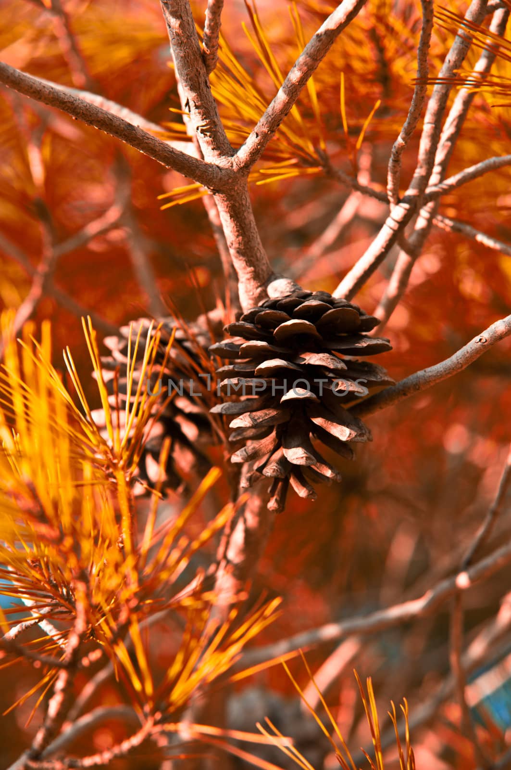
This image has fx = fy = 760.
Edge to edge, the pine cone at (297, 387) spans 2.5 in.
